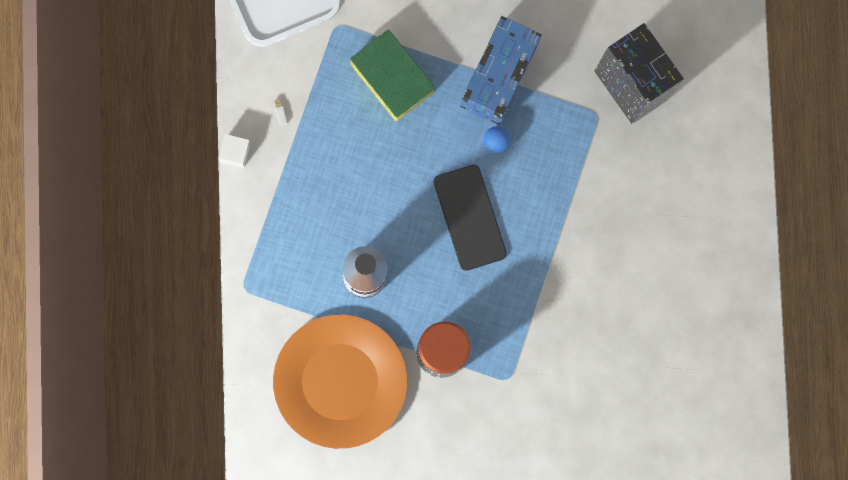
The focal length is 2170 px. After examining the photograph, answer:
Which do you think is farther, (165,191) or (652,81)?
(165,191)

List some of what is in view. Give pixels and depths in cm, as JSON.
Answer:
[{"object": "box", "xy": [500, 70], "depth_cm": 314.9}]

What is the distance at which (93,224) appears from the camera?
374.9 cm

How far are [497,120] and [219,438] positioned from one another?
3.185ft

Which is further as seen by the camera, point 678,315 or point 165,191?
point 165,191

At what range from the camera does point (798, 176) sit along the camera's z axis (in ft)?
12.951

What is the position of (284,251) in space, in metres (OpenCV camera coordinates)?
(-0.205, 0.017, 3.183)

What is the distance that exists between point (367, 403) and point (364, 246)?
0.806 feet

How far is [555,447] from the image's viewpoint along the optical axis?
3163 millimetres

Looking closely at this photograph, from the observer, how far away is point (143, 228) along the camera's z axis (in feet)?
12.774

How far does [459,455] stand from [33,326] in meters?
0.641

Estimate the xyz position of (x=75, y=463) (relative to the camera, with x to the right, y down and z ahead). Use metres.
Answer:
(-0.547, 0.351, 3.402)

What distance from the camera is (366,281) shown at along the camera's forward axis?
3.043 meters

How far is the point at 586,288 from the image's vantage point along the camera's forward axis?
3193mm

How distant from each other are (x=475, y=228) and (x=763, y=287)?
1.428 feet

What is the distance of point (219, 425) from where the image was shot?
3855mm

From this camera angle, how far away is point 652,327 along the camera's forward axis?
318.9 centimetres
